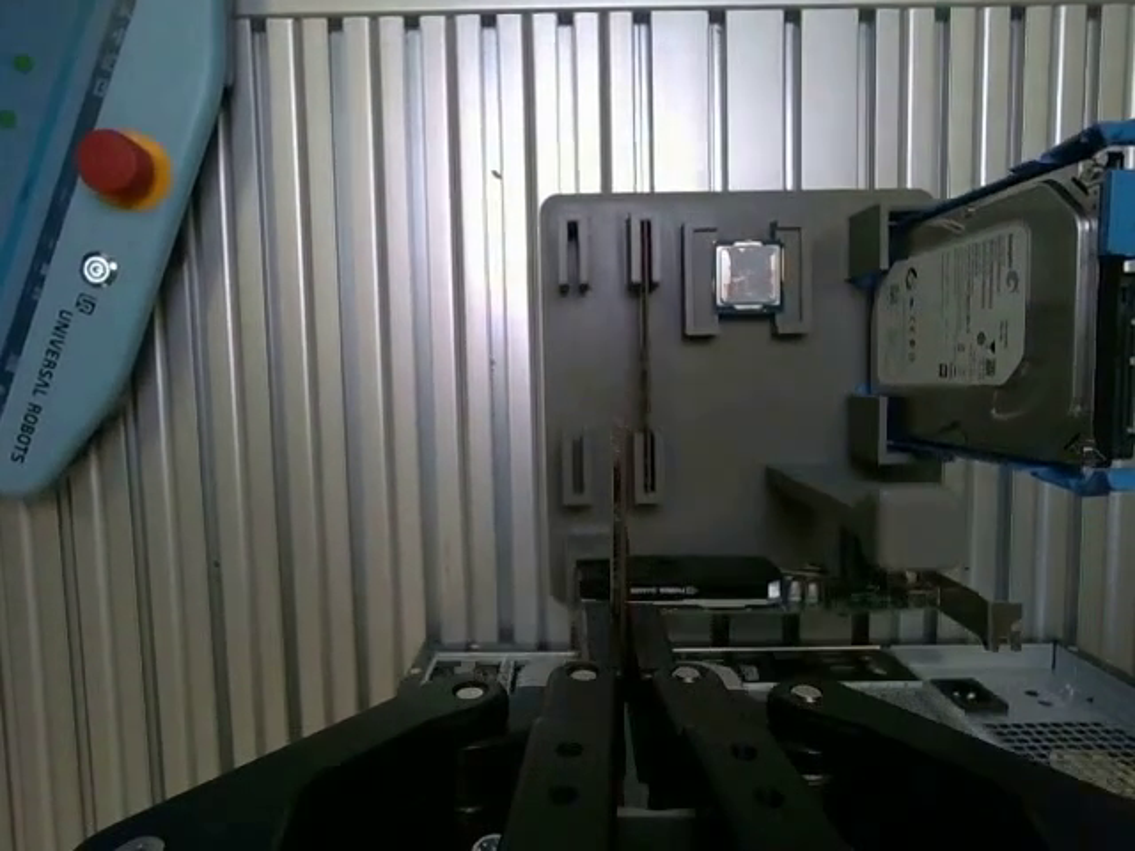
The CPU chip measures 33 mm across.
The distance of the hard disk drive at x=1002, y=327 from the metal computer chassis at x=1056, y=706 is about 205 mm.
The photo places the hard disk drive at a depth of 256 mm.
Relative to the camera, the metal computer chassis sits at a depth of 337 mm.
